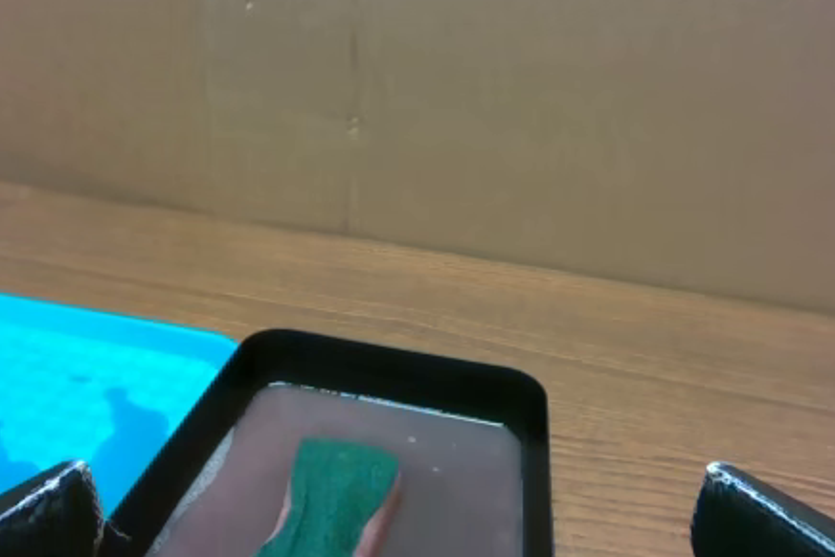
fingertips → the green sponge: 23.0 centimetres
